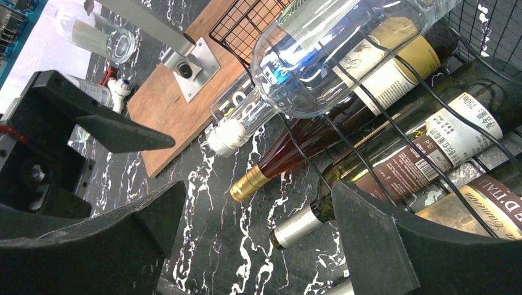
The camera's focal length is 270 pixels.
If a gradient fades the image to black at its top edge, which of the wine bottle near [479, 94] or the gold cap near [245, 187] would be dimmed more?
=> the wine bottle
After the gold cap near [245, 187] and the wine bottle near [479, 94] trade places, the gold cap near [245, 187] ends up on which side of where it started in the image, right or left?
=> right
Advising a photographer using on-camera flash on two matching objects: which risks being overexposed, the gold cap near [245, 187] or the wine bottle near [479, 94]?
=> the wine bottle
To line the wine bottle near [479, 94] up horizontally with the gold cap near [245, 187] in the image, which way should it not slide, right or left?
=> right
